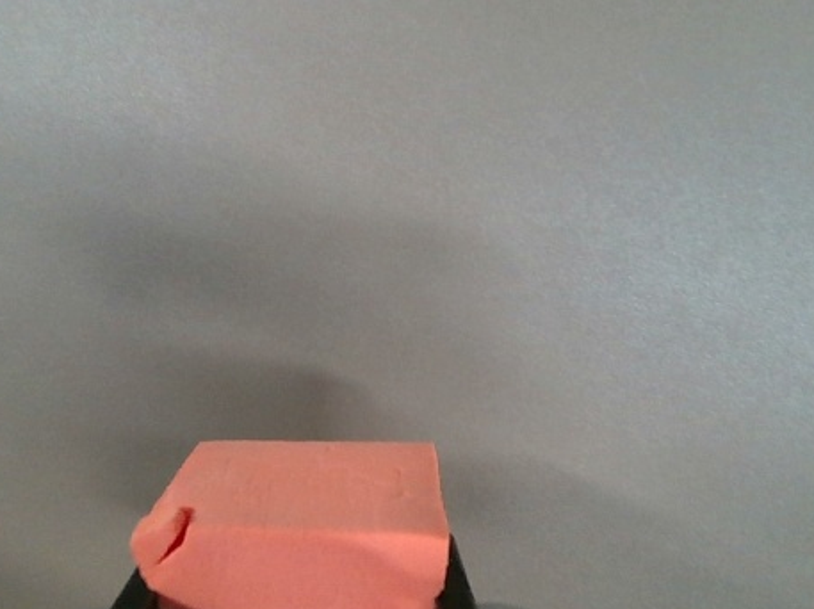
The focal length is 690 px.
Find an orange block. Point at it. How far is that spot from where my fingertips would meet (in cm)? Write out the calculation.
Where the fingertips would meet: at (304, 565), depth ≈ 16.4 cm
Orange block: at (293, 560), depth ≈ 12.5 cm
Forward = object depth - fingertip depth = 12.5 - 16.4 = -3.9 cm
Right of the fingertips ≈ 0.1 cm
Down from the fingertips ≈ -1.5 cm
Straight-line distance = √(forward² + right² + down²) = √((-3.9)² + 0.1² + (-1.5)²) = 4.2 cm
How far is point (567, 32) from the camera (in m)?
0.229
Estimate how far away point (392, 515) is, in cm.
12.9
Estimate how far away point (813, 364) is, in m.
0.226
